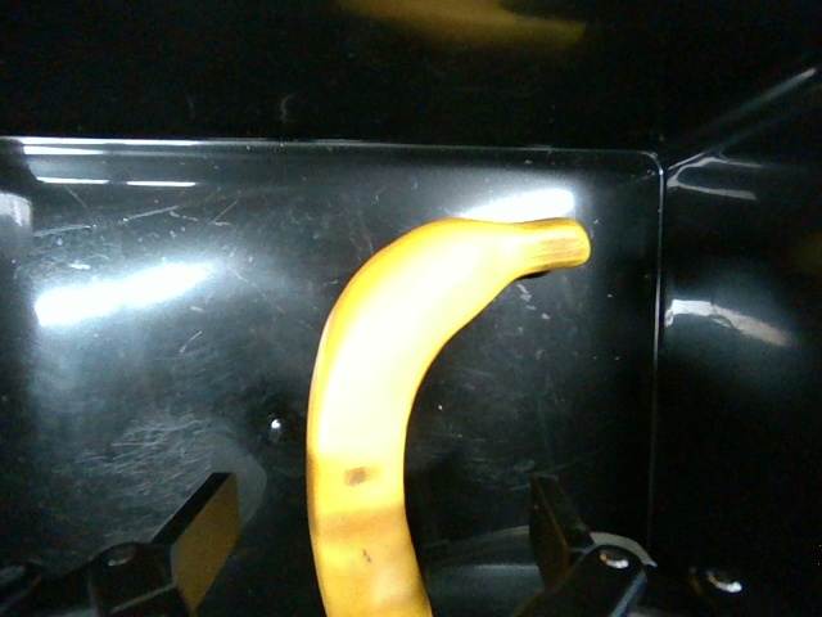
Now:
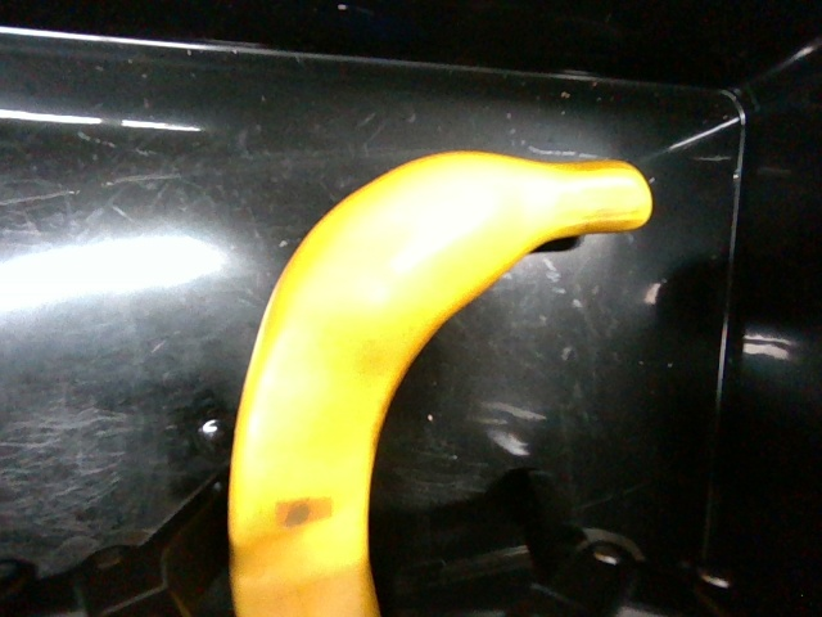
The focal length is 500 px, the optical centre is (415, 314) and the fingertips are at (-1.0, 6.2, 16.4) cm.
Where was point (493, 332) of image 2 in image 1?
[484, 341]
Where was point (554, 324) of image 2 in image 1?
[529, 333]
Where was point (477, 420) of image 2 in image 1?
[475, 408]
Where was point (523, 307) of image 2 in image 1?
[505, 322]
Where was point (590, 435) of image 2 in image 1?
[560, 413]
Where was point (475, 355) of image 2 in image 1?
[472, 359]
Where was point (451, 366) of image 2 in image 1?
[454, 368]
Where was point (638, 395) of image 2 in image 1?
[595, 381]
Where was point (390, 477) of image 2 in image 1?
[413, 453]
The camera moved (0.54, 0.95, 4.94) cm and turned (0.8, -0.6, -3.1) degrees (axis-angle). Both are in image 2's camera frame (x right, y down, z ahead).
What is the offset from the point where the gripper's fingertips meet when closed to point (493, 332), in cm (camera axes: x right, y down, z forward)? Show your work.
Match in image 1: (484, 341)
Lens distortion: small
Corrected for the turn = (484, 341) rotated by (-0.8, 0.6, 3.1) degrees = (488, 352)
Shift in y = 352 - 332 = 20 px
Pixels from centre = 352 - 314 = 38 px
Depth = (focal length * move down - pixels from centre * move ahead) / shift = (500 * 0.95 - 38 * 4.94) / 20 = (475 - 187.72) / 20 = 287.28 / 20 = 14.4 cm
Right of the camera = (x - centre x) * depth / focal length = (493 - 415) * 14.4 / 500 = 2.2 cm
Down from the camera = (y - centre y) * depth / focal length = (332 - 314) * 14.4 / 500 = 0.5 cm
Offset = (right, down, depth) - fingertips = (2.2, 0.5, 14.4) - (-1.0, 6.2, 16.4) = (3.2, -5.7, -2.0) cm
Would the fingertips close on that exact spot? no
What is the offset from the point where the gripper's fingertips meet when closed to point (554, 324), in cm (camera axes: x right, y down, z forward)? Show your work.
Match in image 1: (529, 333)
Lens distortion: small
Corrected for the turn = (529, 333) rotated by (-0.8, 0.6, 3.1) degrees = (533, 346)
Shift in y = 346 - 324 = 22 px
Pixels from centre = 346 - 314 = 32 px
Depth = (focal length * move down - pixels from centre * move ahead) / shift = (500 * 0.95 - 32 * 4.94) / 22 = (475 - 158.08) / 22 = 316.92 / 22 = 14.4 cm
Right of the camera = (x - centre x) * depth / focal length = (554 - 415) * 14.4 / 500 = 4.0 cm
Down from the camera = (y - centre y) * depth / focal length = (324 - 314) * 14.4 / 500 = 0.3 cm
Offset = (right, down, depth) - fingertips = (4.0, 0.3, 14.4) - (-1.0, 6.2, 16.4) = (5.0, -5.9, -2.0) cm
Would the fingertips close on that exact spot? no
